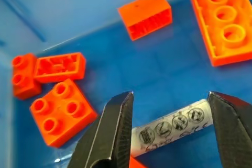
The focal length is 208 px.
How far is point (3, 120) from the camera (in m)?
0.143
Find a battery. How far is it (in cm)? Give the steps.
Pixel: (174, 125)
Endpoints: (164, 116), (174, 140)
Apparent span = √((174 − 164)² + (140 − 116)²) = 26 px
Real span ≈ 1.5 cm
Distance = focal length × real span / apparent span = 208 × 1.5 / 26 = 12.0 cm
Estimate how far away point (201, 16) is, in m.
0.135
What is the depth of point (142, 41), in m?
0.155
